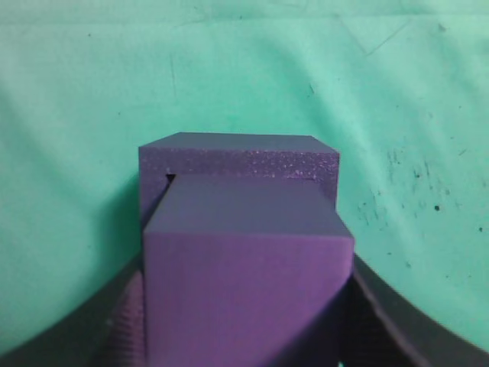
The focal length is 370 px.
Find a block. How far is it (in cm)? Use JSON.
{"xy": [248, 255], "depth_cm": 9.5}
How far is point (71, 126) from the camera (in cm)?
23.1
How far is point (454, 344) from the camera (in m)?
0.070
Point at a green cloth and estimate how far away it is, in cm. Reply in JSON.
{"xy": [380, 78], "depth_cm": 22.8}
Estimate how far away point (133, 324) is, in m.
0.091
